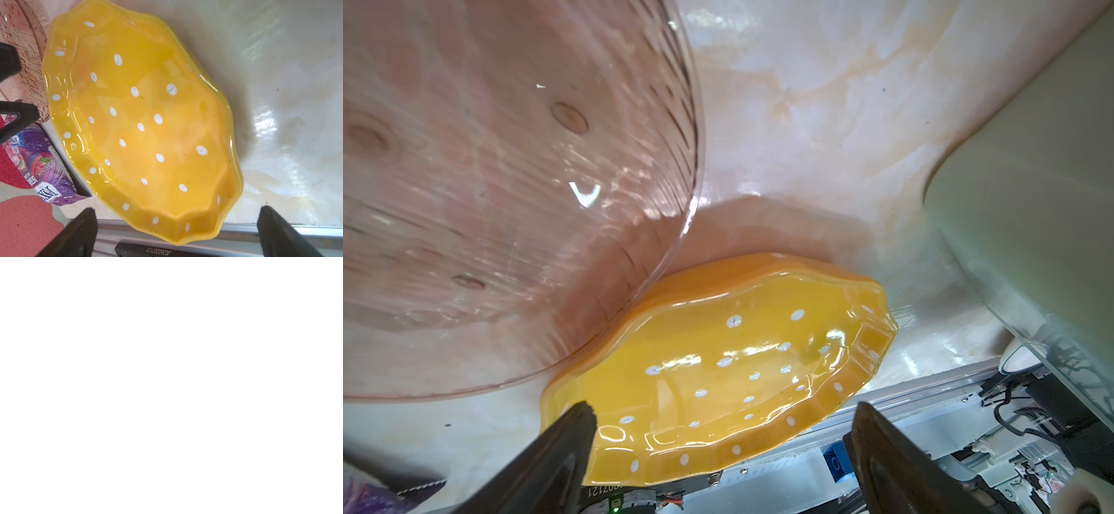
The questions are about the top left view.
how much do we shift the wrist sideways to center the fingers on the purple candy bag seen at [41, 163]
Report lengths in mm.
185 to the left
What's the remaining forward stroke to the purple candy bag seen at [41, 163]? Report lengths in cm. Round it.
15
